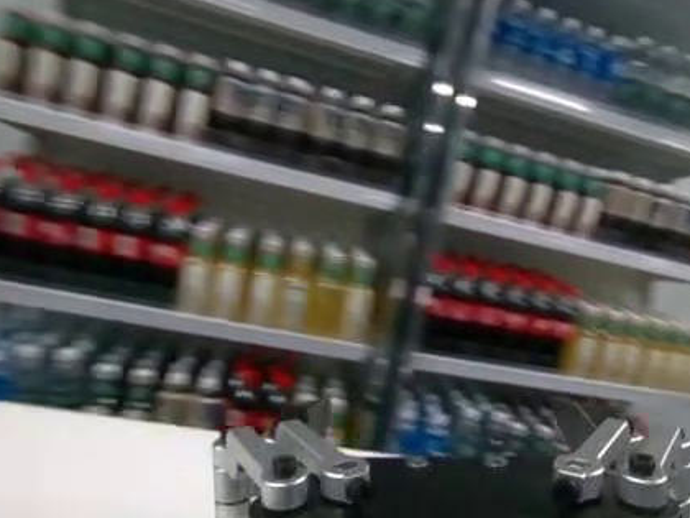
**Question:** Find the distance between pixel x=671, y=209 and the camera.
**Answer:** ~1.386 metres

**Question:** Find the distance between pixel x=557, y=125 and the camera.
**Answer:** ~1.492 metres

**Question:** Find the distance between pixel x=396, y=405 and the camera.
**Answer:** ~1.204 metres

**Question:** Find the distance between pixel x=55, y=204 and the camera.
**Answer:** ~1.190 metres

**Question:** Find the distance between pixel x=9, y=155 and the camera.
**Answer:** ~1.346 metres

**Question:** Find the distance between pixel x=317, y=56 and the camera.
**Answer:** ~1.419 metres

